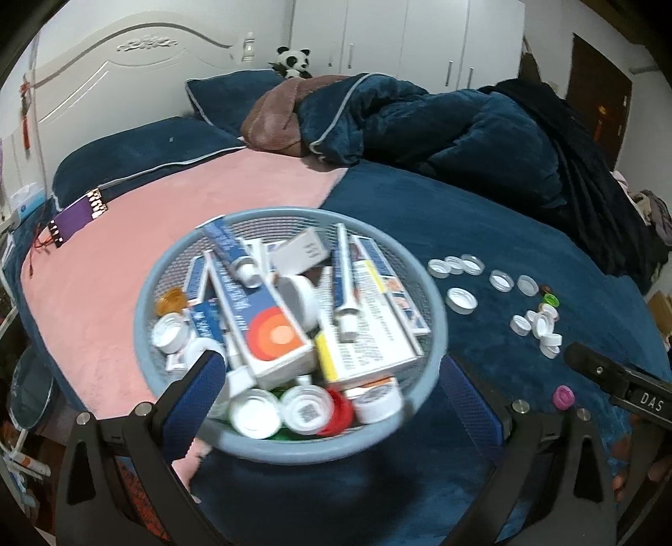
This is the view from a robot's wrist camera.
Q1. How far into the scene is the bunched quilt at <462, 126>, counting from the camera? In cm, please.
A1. 58.3 centimeters, roughly.

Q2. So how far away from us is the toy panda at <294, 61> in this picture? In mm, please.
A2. Approximately 1172 millimeters.

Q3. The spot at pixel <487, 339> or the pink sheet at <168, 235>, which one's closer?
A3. the spot at pixel <487, 339>

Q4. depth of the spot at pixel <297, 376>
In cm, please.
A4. Looks like 14.8 centimeters.

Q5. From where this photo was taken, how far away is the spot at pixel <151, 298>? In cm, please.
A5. Roughly 17.3 centimeters from the viewpoint.

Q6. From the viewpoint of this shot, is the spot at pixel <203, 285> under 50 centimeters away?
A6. yes

